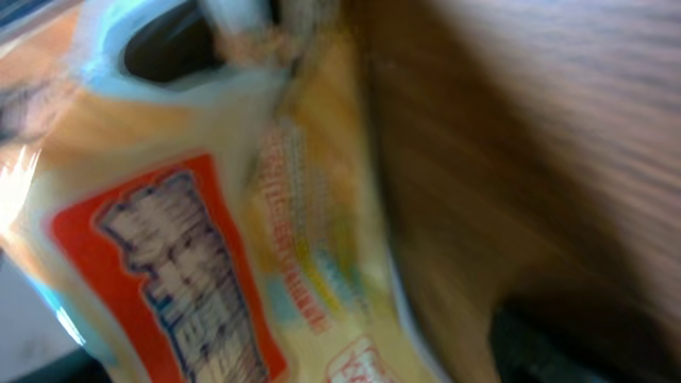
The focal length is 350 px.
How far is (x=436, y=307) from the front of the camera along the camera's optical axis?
124mm

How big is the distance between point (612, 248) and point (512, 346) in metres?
0.037

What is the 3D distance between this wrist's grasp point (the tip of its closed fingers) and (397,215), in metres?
0.043

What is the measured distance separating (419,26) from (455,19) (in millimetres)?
11

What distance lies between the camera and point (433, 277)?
11.7cm

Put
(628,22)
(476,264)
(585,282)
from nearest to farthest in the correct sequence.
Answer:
(628,22), (585,282), (476,264)

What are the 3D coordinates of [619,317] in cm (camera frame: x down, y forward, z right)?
(2.4, 6.4, 5.3)

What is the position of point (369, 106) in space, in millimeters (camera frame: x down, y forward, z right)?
(-27, 110, 10)

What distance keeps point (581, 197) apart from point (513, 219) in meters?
0.017

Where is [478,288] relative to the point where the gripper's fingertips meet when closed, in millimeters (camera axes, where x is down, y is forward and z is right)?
(-7, 3, 40)

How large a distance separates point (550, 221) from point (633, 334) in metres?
0.024

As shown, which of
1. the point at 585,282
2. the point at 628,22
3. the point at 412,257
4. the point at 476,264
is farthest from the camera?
the point at 412,257

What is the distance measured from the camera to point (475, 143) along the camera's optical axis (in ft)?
0.257

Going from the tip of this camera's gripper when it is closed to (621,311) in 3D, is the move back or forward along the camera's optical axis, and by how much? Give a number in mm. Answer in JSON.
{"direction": "back", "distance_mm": 32}

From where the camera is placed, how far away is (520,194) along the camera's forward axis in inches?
2.85

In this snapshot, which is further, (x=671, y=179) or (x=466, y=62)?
(x=466, y=62)

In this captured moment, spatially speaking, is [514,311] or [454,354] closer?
[514,311]

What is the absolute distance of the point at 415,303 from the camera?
13.6cm

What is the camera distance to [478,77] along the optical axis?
7.0 cm

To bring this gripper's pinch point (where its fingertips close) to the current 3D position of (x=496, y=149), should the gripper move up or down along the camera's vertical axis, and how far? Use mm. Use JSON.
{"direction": "up", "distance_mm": 44}

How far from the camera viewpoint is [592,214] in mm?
61

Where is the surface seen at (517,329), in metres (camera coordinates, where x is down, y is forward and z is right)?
(0.033, 0.081, 0.043)

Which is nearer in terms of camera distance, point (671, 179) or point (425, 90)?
point (671, 179)

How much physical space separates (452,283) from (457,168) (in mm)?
42

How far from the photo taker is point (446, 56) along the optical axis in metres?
0.076

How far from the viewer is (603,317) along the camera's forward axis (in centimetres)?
6.6
